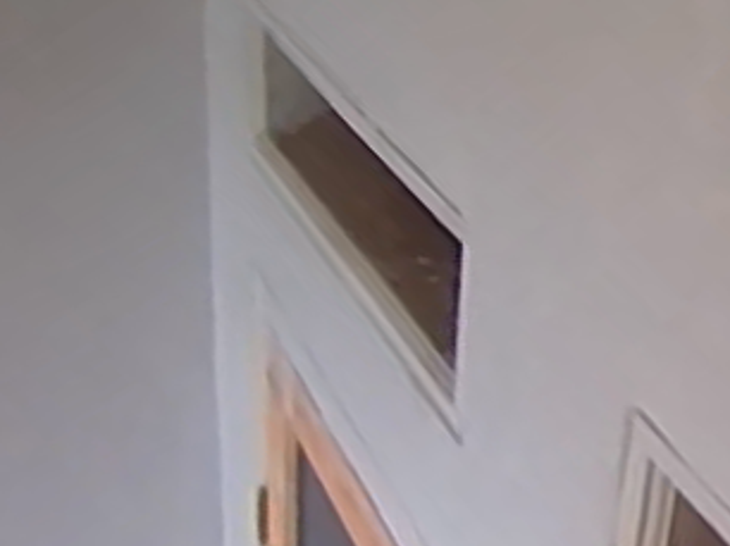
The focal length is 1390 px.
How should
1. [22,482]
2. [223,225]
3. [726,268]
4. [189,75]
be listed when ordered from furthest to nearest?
1. [22,482]
2. [223,225]
3. [189,75]
4. [726,268]

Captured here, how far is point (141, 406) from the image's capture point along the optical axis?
5.375ft

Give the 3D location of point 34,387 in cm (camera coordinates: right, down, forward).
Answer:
(-38.0, 13.2, 159.0)

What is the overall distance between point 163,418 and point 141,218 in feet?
1.035

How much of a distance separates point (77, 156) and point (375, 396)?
0.379 meters

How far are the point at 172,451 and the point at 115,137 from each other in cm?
49.3

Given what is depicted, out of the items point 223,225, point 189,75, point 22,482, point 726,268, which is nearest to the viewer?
point 726,268

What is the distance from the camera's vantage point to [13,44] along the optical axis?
1.241 metres

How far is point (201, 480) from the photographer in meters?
1.723

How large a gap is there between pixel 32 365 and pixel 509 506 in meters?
0.815

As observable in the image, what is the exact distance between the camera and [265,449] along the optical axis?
1.444 metres

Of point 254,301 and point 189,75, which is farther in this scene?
point 254,301

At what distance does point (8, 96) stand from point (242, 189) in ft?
0.800

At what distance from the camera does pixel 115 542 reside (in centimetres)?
177.1

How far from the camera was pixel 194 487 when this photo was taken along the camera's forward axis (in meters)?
1.732

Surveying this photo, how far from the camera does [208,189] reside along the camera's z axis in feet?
4.659

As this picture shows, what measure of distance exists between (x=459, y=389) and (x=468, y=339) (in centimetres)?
4.3

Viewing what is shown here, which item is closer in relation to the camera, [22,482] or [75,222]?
[75,222]

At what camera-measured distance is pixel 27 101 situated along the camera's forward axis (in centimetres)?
128.6

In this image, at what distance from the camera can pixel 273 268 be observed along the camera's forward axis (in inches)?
55.61

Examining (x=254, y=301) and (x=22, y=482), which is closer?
(x=254, y=301)

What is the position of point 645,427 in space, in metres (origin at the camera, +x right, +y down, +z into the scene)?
(0.137, 0.076, 0.684)

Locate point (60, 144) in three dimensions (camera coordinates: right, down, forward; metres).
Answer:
(-0.294, -0.124, 1.336)
